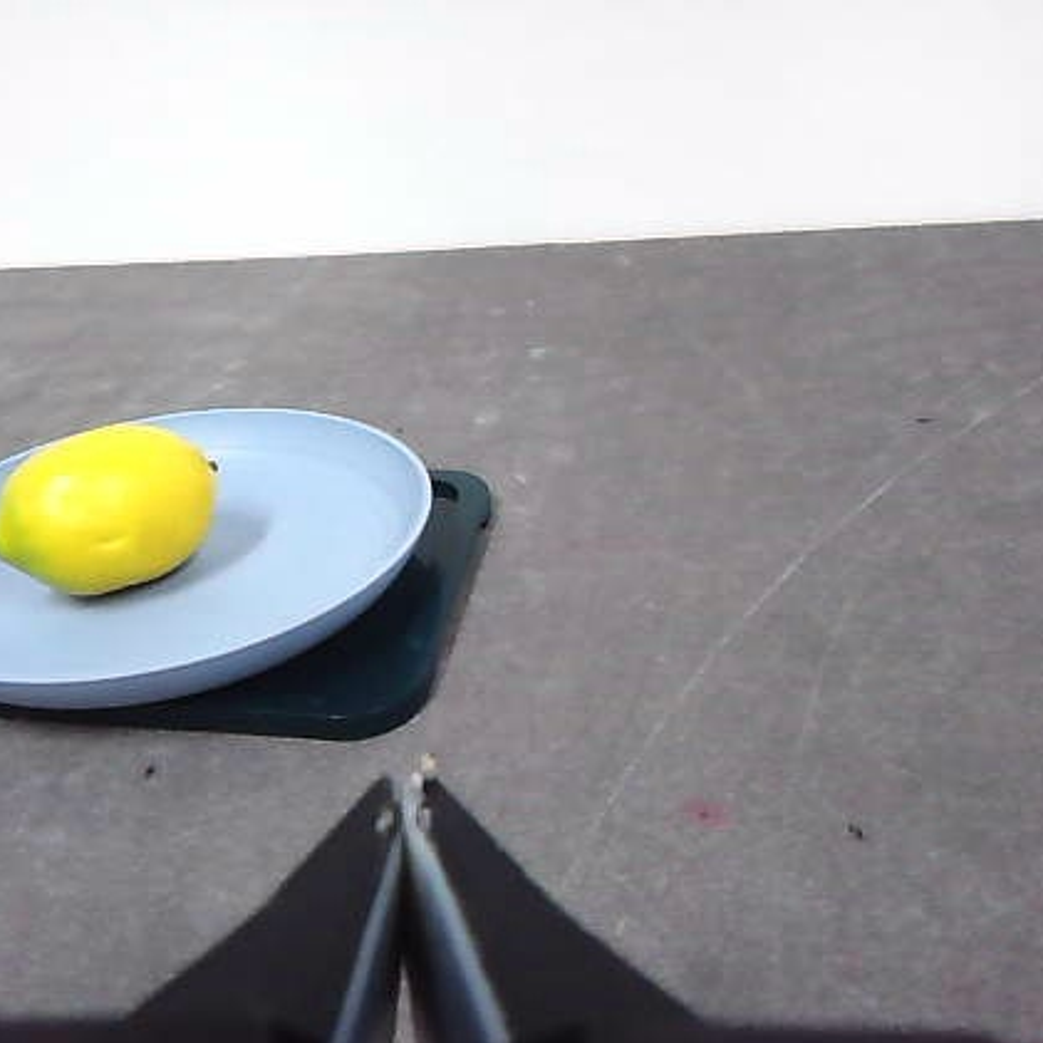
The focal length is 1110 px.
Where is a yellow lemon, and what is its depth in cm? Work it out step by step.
Location: (102, 509)
Opposite edges: (101, 429), (101, 593)
Apparent size = 593 - 429 = 164 px
Physical size ~ 5.5 cm
Distance from the camera = focal length * physical size / apparent size = 1110 * 5.5 / 164 = 37.2 cm
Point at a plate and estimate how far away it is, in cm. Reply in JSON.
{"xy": [323, 496], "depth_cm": 43.5}
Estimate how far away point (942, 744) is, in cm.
30.4
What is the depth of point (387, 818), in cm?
11.5
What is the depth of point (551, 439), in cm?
48.8
